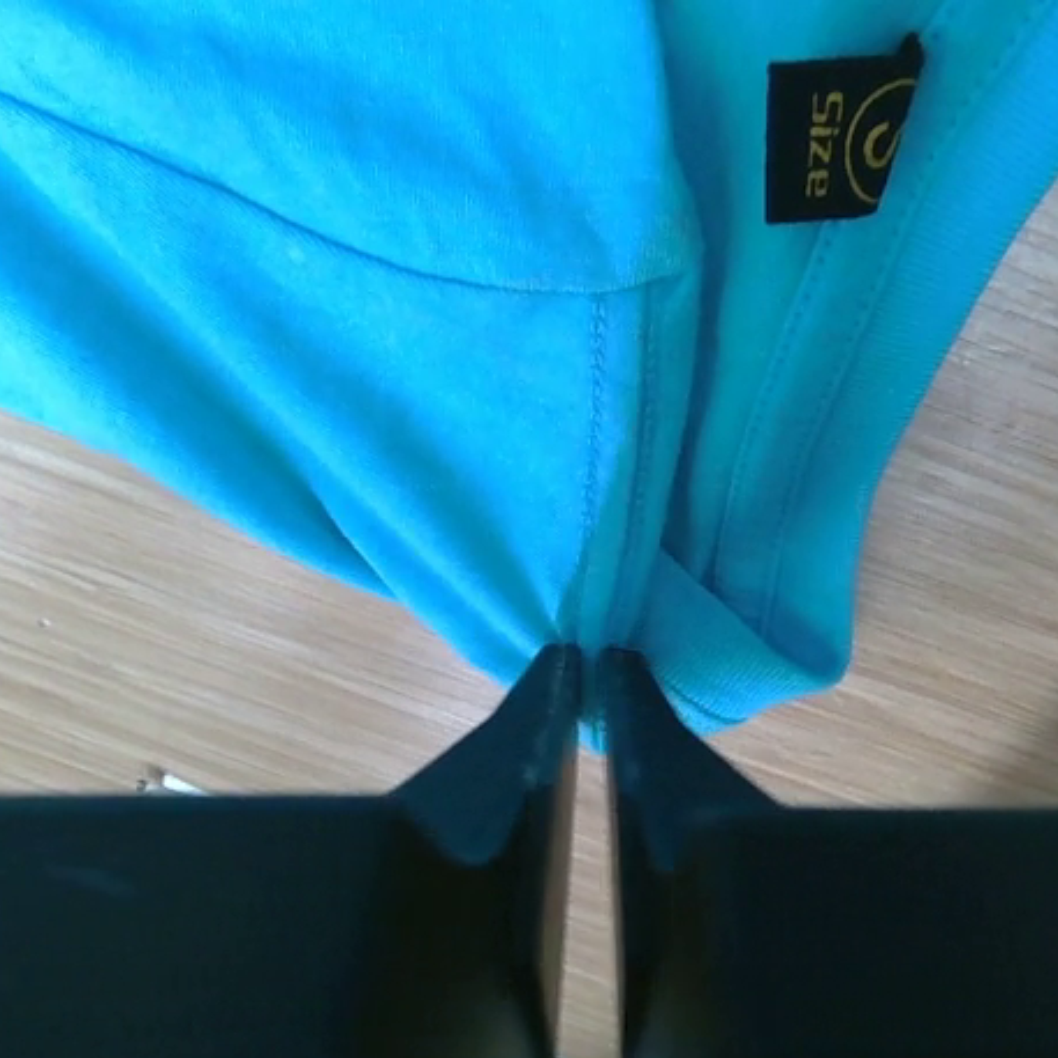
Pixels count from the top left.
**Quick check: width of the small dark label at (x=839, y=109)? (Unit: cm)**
I'd estimate 1.5 centimetres.

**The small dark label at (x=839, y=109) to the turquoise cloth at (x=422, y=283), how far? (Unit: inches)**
About 2.3 inches.

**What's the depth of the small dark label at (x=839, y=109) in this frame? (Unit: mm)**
Depth: 102 millimetres.

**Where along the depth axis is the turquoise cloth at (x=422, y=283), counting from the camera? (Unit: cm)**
I'd estimate 12.7 centimetres.

